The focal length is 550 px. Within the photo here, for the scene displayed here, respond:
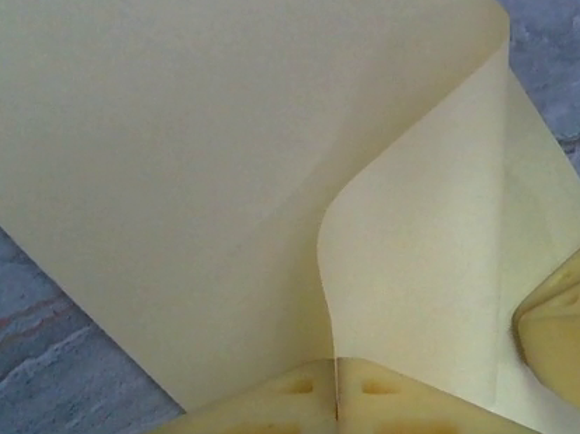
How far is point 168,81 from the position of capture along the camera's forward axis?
9.1 cm

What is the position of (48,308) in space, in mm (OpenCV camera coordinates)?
(-36, 14, 85)

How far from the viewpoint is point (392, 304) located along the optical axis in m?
0.108

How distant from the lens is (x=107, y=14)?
8.7cm

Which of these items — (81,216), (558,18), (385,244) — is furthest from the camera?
(558,18)

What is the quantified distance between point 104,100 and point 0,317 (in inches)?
1.39

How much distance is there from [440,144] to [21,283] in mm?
80

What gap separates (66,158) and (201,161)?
21 mm

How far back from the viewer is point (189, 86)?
0.092m

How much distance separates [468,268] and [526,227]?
20 millimetres

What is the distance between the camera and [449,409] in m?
0.071

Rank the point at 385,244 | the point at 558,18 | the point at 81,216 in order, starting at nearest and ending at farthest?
1. the point at 81,216
2. the point at 385,244
3. the point at 558,18

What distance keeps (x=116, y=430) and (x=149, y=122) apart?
49mm

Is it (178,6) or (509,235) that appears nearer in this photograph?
(178,6)

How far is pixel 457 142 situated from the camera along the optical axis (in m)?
0.114

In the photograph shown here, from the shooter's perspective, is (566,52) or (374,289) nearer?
(374,289)

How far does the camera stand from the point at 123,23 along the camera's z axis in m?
0.088

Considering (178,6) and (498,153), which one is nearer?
(178,6)

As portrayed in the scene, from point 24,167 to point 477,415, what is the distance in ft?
0.236

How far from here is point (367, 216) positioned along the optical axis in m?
0.106

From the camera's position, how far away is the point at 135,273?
8.9 centimetres

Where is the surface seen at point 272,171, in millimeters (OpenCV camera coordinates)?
(-3, -8, 98)

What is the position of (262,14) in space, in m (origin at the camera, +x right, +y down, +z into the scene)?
(-0.005, -0.037, 0.098)
